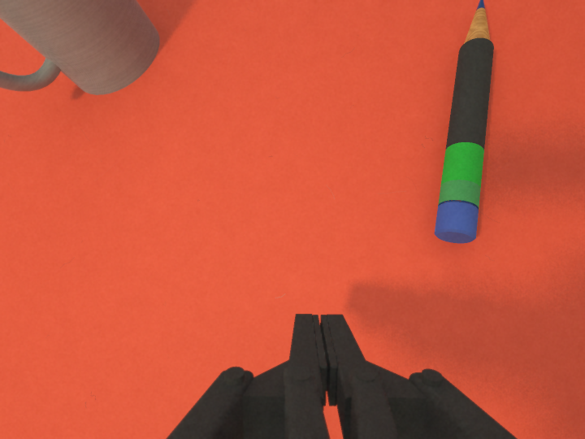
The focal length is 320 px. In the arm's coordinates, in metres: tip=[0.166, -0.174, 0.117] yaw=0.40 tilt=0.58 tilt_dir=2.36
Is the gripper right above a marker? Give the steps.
Marker: pixel (466, 136)
Spot straight below the gripper: (331, 333)
Error right in the picture ≈ 0.065 m
Error up in the picture ≈ 0.082 m
Picture right, in the arm's axes = (cos(yaw), sin(yaw)) = (cos(0.40), sin(0.40)) = (0.921, 0.389)
Picture up, in the arm's axes = (-sin(yaw), cos(yaw)) = (-0.389, 0.921)
Move = error right * picture right + error up * picture up = 0.065 * (0.921, 0.389) + 0.082 * (-0.389, 0.921) = (0.028, 0.101) m
Goal = tip + move = (0.166, -0.174) + (0.028, 0.101) = (0.194, -0.073) m
Distance to move = sqrt(0.028^2 + 0.101^2) = 0.105 m
Lined up (within 0.02 m)? 0.105 >= 0.02, so no
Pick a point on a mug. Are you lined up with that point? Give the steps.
Mug: pixel (82, 42)
Spot straight below the gripper: (331, 333)
Error right in the picture ≈ -0.144 m
Error up in the picture ≈ 0.168 m
Picture right, in the arm's axes = (cos(yaw), sin(yaw)) = (cos(0.40), sin(0.40)) = (0.921, 0.389)
Picture up, in the arm's axes = (-sin(yaw), cos(yaw)) = (-0.389, 0.921)
Move = error right * picture right + error up * picture up = -0.144 * (0.921, 0.389) + 0.168 * (-0.389, 0.921) = (-0.198, 0.099) m
Goal = tip + move = (0.166, -0.174) + (-0.198, 0.099) = (-0.032, -0.075) m
Distance to move = sqrt((-0.198)^2 + 0.099^2) = 0.221 m
Lined up (within 0.02 m)? 0.221 >= 0.02, so no
